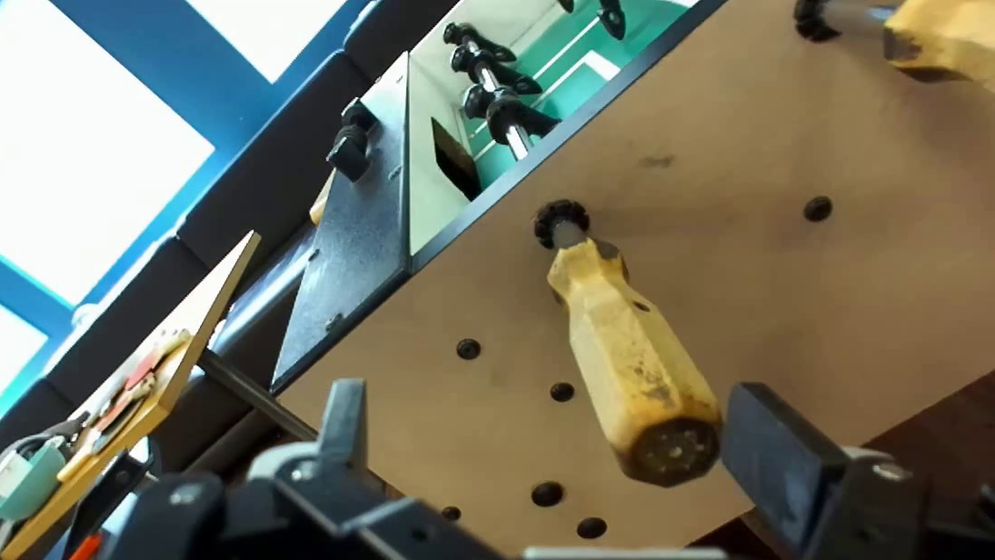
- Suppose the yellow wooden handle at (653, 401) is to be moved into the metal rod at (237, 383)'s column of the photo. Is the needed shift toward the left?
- Yes.
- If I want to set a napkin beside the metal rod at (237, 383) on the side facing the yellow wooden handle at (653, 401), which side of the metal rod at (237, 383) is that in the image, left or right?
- Right.
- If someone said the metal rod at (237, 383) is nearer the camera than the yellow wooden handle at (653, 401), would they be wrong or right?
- Wrong.
